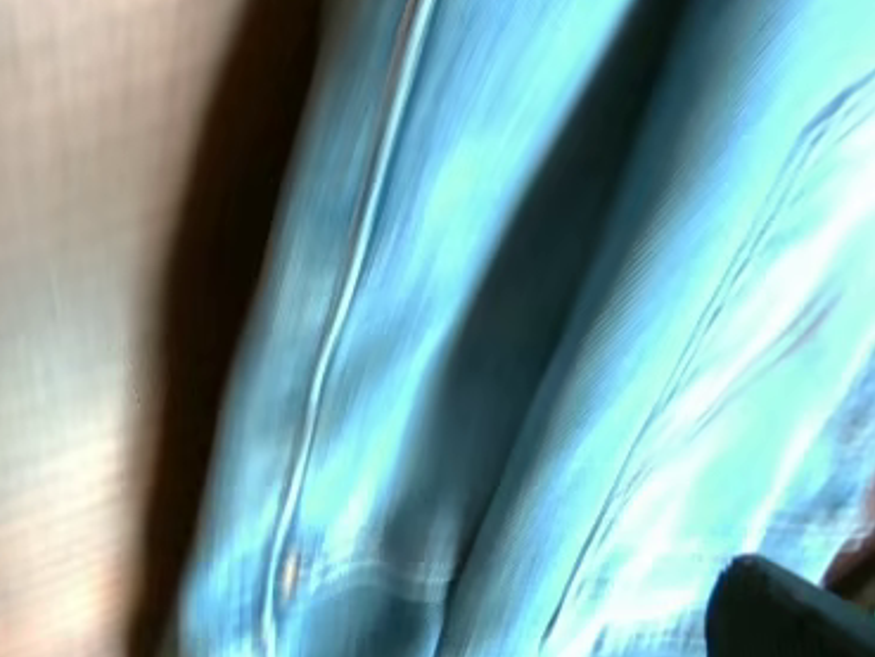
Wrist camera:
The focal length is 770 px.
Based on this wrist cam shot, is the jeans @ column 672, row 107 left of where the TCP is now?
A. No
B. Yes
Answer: A. No
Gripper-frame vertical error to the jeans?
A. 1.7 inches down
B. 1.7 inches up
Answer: B. 1.7 inches up
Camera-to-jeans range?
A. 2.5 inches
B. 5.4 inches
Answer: B. 5.4 inches
